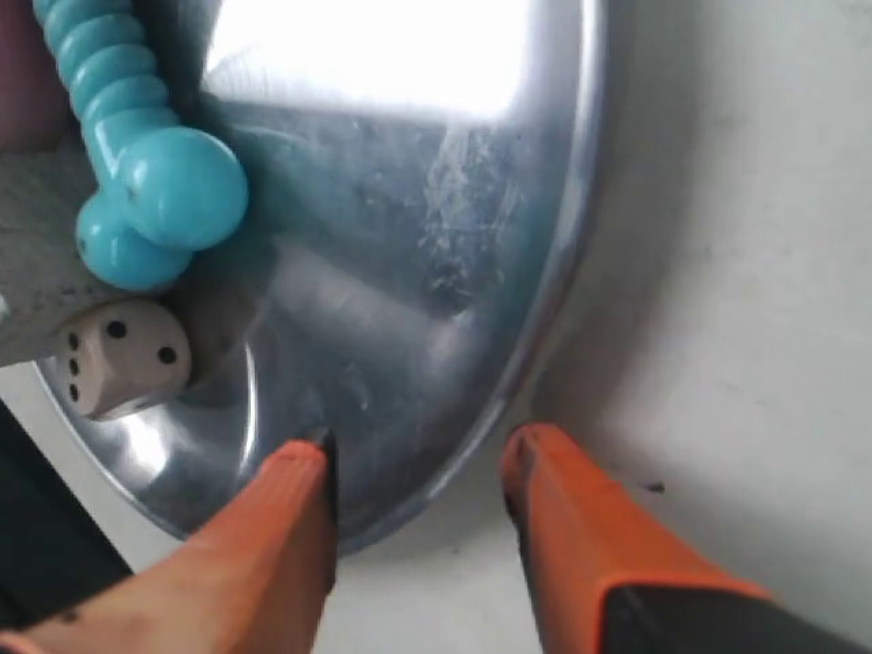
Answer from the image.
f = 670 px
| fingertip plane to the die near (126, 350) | 7.4 cm. |
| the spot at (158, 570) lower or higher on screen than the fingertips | Lower. |
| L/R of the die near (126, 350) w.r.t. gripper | Left. |
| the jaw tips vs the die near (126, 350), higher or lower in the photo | Lower. |
